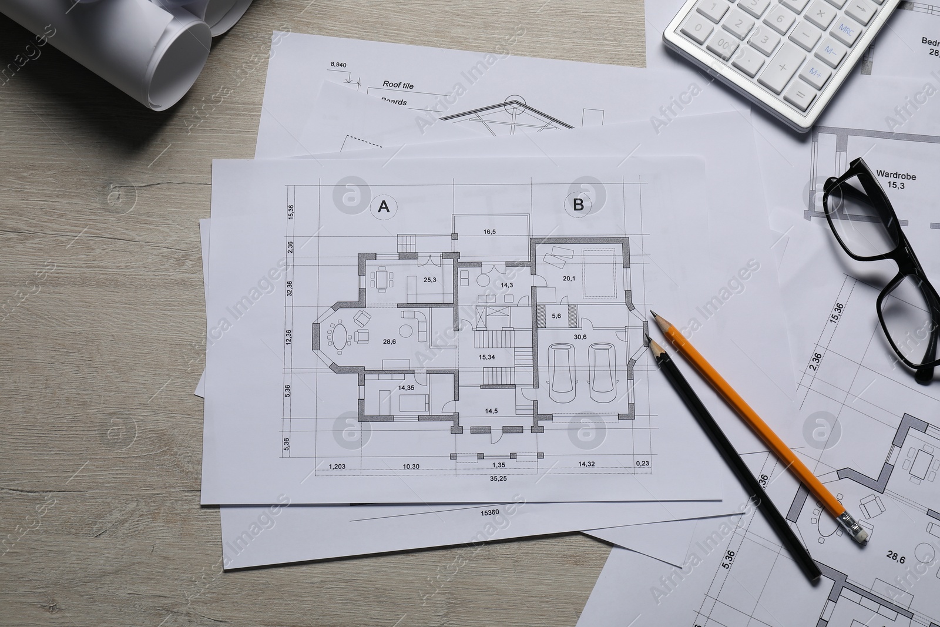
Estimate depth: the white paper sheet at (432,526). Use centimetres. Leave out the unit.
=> 39.9
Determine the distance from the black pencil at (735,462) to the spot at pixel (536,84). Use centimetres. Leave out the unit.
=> 24.8
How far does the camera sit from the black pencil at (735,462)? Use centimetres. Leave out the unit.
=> 40.2
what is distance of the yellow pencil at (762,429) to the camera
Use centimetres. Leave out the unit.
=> 40.4
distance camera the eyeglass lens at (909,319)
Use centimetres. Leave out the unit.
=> 42.0
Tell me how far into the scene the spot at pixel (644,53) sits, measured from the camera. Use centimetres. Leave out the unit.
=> 42.4
